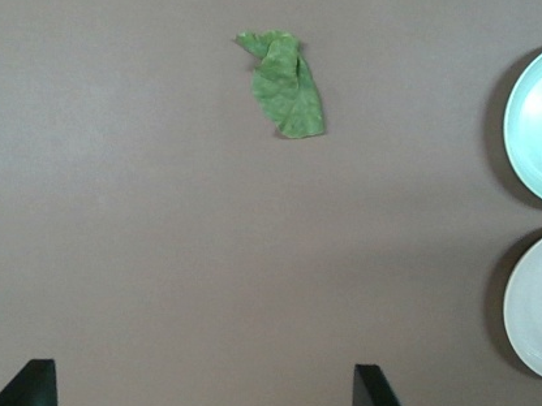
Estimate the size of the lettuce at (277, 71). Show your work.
Real span ≈ 12.8 cm
Edge pixels: (263, 33), (303, 138)
Span in pixels = √((303 - 263)² + (138 - 33)²) = 112 px
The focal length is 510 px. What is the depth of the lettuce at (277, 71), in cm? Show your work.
Depth = focal length × real span / span in pixels = 510 × 12.8 / 112 = 58.3 cm
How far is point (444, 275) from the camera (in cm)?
61.0
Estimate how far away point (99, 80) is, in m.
0.588
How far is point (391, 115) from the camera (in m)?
0.591
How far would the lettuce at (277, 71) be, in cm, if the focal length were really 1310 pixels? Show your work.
Depth = focal length × real span / span in pixels = 1310 × 12.8 / 112 = 149.7 cm
